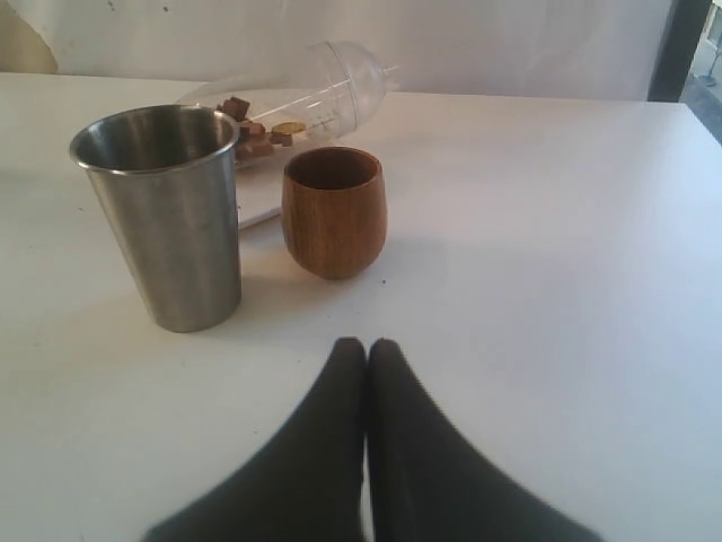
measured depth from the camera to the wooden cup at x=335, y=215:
349 millimeters
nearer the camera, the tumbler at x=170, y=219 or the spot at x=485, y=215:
The tumbler at x=170, y=219
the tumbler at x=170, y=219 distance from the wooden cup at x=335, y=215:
101 millimeters
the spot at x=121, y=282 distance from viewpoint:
397 millimeters
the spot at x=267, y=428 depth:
294 millimeters
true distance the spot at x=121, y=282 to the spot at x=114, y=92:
415 millimeters
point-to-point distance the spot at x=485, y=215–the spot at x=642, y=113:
307 millimeters
